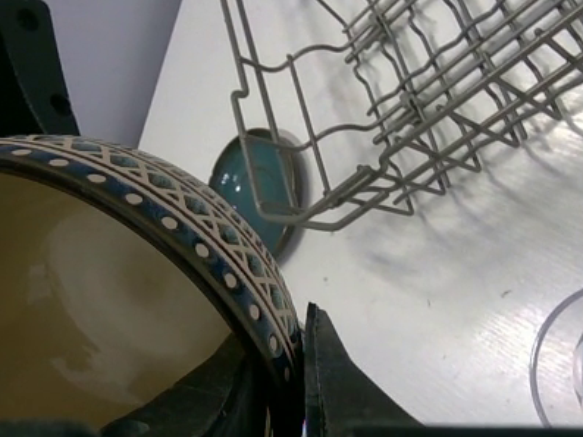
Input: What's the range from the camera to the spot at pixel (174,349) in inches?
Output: About 6.1 inches
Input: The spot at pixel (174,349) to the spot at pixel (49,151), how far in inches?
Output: About 2.7 inches
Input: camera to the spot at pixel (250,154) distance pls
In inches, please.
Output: About 16.7 inches
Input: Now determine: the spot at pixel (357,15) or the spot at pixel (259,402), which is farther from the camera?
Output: The spot at pixel (357,15)
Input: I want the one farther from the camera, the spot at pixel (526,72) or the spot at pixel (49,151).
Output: The spot at pixel (526,72)
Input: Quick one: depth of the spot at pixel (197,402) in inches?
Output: About 3.3 inches
